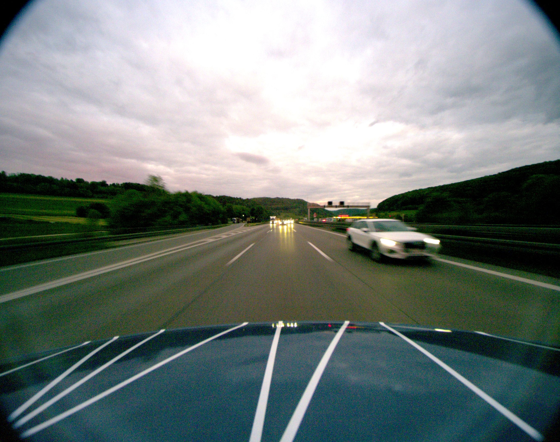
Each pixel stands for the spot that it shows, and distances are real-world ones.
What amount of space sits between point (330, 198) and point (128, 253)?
57.0 metres

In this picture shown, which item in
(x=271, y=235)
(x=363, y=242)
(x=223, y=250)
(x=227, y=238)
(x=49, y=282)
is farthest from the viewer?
(x=271, y=235)

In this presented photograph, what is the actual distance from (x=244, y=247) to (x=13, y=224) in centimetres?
11643

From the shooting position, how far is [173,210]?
42.5 meters

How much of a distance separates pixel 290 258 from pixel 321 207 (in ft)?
183

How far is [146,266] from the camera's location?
25.8 ft

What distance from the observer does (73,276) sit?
6.52 meters

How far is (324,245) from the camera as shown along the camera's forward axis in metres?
11.6

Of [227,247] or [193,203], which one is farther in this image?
[193,203]

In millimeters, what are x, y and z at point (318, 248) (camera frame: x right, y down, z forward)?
(1987, 1369, 10512)

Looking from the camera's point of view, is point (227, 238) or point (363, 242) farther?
point (227, 238)

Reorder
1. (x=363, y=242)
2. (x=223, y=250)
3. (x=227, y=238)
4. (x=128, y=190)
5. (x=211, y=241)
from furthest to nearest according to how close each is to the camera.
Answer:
1. (x=128, y=190)
2. (x=227, y=238)
3. (x=211, y=241)
4. (x=223, y=250)
5. (x=363, y=242)

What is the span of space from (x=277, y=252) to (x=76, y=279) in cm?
746

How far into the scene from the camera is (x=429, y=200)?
170 feet

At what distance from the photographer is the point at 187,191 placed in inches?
1996

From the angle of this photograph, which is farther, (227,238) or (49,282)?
(227,238)

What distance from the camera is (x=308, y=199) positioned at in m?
63.2

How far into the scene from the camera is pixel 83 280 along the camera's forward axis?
6.02 m

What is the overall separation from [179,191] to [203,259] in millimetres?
47979

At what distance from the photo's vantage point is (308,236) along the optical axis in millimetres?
18529

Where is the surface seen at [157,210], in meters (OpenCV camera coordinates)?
(-25.77, -2.58, 40.93)

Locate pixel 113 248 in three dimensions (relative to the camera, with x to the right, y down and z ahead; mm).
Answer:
(-11319, 1690, 13321)

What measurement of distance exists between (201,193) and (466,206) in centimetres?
7280
